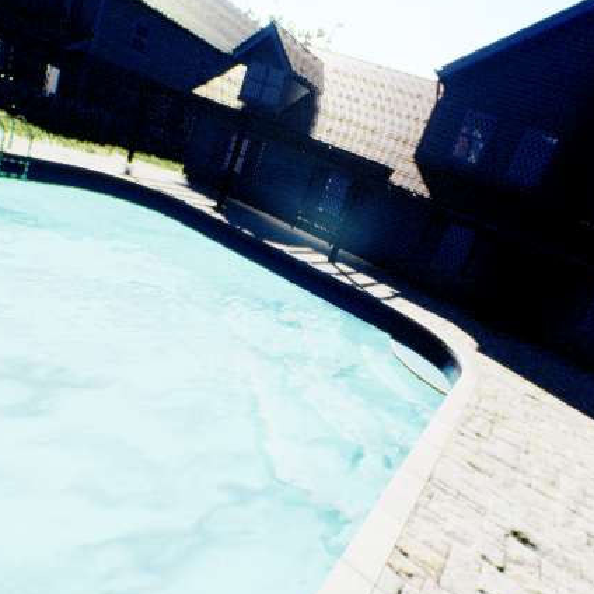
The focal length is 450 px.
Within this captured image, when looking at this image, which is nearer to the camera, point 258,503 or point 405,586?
point 405,586

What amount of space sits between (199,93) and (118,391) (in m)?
15.6

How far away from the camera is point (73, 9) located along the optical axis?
23.4m

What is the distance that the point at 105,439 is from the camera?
7.30 meters

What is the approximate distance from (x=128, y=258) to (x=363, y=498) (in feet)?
37.5

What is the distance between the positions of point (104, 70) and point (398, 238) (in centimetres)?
1859

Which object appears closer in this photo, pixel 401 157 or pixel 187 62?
pixel 401 157

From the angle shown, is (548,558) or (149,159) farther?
(149,159)

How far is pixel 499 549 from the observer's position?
13.5ft

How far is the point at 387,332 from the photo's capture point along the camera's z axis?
1157cm

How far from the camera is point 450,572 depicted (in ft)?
12.0

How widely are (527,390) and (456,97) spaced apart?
10.5 metres

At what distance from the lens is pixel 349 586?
10.3 feet

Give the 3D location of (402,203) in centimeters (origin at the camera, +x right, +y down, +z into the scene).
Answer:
(386, -339, 1607)

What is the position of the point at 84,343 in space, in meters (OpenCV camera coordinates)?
(-4.44, 0.98, 9.66)

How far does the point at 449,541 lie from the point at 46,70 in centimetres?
2819

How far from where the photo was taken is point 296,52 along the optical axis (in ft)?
60.7

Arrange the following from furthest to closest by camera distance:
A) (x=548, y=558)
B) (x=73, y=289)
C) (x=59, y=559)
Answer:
1. (x=73, y=289)
2. (x=59, y=559)
3. (x=548, y=558)

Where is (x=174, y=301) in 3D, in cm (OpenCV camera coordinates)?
(-358, 14, 1340)

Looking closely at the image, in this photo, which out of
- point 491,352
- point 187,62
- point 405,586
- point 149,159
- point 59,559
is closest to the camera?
point 405,586

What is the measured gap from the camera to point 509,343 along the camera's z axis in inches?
496

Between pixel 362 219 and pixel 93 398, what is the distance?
11673mm

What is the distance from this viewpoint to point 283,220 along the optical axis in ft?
60.8
